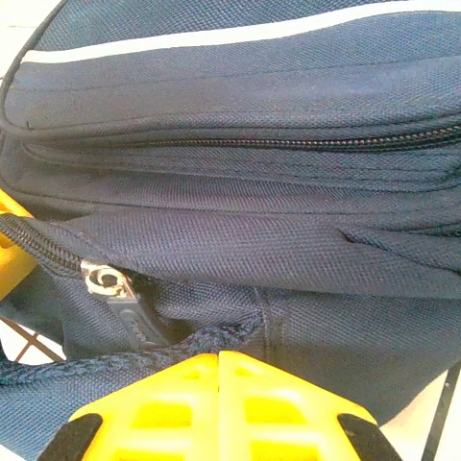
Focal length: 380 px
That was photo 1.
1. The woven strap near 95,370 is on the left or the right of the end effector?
Left.
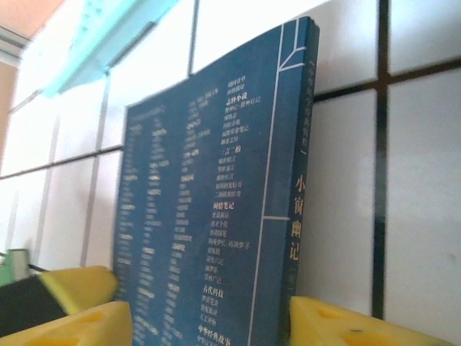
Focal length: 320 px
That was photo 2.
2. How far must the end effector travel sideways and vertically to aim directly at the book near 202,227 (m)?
0.002 m to the left; 0.002 m up.
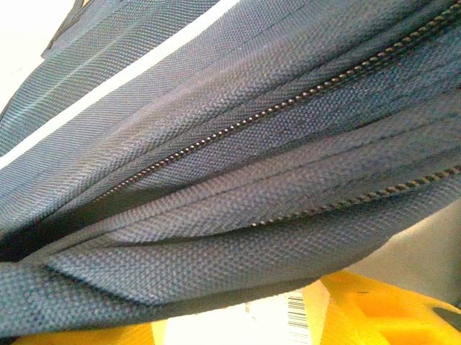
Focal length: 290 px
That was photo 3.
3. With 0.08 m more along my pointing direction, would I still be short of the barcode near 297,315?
No.
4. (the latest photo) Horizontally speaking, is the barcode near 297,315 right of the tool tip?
Yes.
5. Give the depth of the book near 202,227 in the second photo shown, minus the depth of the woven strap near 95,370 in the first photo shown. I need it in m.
0.032 m.
